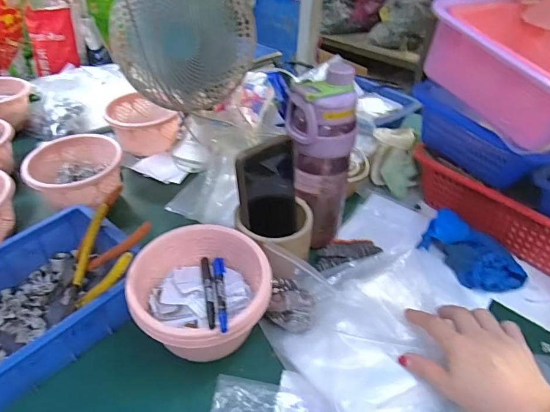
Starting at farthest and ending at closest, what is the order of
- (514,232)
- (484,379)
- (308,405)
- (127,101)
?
1. (127,101)
2. (514,232)
3. (308,405)
4. (484,379)

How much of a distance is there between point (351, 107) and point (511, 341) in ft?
0.93

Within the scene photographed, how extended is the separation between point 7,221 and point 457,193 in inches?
25.87

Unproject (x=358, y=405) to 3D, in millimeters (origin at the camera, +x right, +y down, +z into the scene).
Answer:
(80, 195, 399)

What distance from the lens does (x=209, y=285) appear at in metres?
0.43

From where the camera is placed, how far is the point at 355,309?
1.576ft

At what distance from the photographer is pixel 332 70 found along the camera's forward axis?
0.45 metres

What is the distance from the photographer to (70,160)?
2.151ft

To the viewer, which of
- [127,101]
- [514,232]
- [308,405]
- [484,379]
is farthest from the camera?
[127,101]

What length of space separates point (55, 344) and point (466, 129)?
1.820 ft

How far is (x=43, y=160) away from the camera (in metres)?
0.63

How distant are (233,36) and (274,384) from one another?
494 millimetres

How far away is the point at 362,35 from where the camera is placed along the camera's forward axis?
2.19m

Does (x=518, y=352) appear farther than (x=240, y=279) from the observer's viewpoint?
No

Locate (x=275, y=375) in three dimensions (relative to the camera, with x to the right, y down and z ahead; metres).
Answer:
(-0.002, 0.185, 0.435)

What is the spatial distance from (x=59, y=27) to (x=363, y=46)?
1655 mm

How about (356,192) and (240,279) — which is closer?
(240,279)

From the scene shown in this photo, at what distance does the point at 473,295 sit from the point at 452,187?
160 millimetres

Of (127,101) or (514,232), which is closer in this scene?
(514,232)

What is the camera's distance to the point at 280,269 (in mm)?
492

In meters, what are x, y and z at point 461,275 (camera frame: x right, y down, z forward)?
(0.244, 0.092, 0.552)

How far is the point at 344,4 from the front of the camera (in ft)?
7.50

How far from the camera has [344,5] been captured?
227.9cm
